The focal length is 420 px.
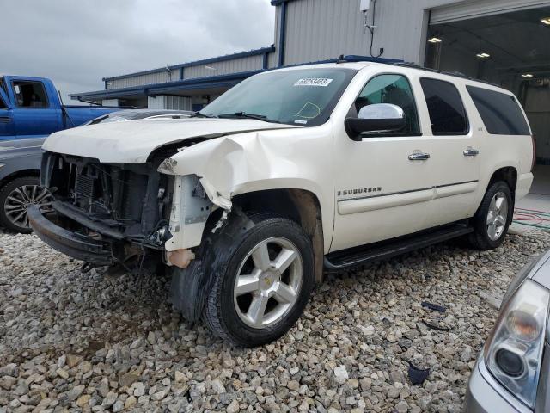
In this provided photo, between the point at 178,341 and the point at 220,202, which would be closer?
the point at 220,202

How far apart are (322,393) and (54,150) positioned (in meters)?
2.42

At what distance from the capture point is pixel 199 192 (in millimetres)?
2230

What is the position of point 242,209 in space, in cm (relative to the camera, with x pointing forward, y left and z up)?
(268, 21, -2)

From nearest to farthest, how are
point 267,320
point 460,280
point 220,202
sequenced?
1. point 220,202
2. point 267,320
3. point 460,280

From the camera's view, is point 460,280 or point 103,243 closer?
point 103,243

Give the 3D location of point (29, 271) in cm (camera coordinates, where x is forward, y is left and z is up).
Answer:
(387, 227, -60)

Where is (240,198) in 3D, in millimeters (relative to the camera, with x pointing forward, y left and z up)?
(2680, 224, 52)

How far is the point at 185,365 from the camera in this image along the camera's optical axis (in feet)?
8.29

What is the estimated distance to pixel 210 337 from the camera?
282 centimetres

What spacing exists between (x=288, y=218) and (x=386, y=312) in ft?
4.02

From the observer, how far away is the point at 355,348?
279 cm

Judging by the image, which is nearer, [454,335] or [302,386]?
[302,386]

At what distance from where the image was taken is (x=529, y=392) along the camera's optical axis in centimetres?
137

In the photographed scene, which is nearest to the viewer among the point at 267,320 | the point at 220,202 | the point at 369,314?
the point at 220,202

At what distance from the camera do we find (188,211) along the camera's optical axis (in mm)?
2232

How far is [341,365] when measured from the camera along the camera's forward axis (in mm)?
2586

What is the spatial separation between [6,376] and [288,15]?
11226mm

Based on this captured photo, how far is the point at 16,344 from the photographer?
2.69 m

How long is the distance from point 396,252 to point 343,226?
2.49 feet

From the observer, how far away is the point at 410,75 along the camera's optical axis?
12.0ft

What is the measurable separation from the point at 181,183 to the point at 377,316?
192 centimetres

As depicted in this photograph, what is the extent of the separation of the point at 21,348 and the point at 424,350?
2.61 metres
